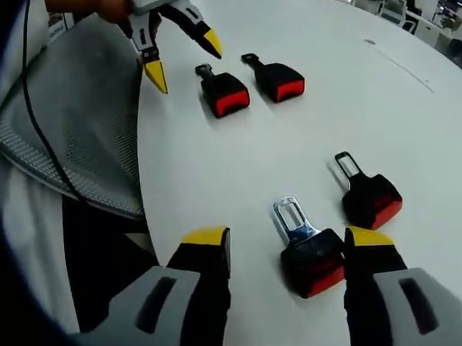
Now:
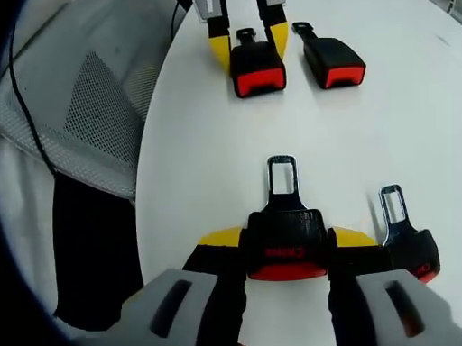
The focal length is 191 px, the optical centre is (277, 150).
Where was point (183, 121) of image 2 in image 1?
[173, 144]
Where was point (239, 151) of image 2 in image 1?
[225, 157]
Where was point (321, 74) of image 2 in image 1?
[272, 91]
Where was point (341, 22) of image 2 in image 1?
[282, 47]
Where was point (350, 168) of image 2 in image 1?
[309, 151]
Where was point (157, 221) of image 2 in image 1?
[170, 224]
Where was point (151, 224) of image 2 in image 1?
[165, 228]
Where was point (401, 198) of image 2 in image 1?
[352, 159]
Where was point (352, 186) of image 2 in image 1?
[314, 163]
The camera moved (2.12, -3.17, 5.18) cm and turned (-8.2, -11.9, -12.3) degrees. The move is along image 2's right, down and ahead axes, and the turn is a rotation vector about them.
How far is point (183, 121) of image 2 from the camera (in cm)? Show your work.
Same point in image 1: (173, 144)
Lens distortion: too large to triangulate
Depth ≈ 17.9 cm
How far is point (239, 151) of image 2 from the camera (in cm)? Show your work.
Same point in image 1: (225, 157)
Lens distortion: small
Corrected for the turn = (225, 157) rotated by (8.2, 11.9, 12.3) degrees = (268, 123)
Parallax in x = 268 − 239 = 29 px
Pixels from centre = 268 − 277 = -9 px
Depth = (focal length × move right − pixels from centre × move ahead) ÷ parallax = (191 × 2.12 − (-9) × 5.18) ÷ 29 = (404.92 − (-46.62)) ÷ 29 = 451.54 ÷ 29 = 15.6 cm
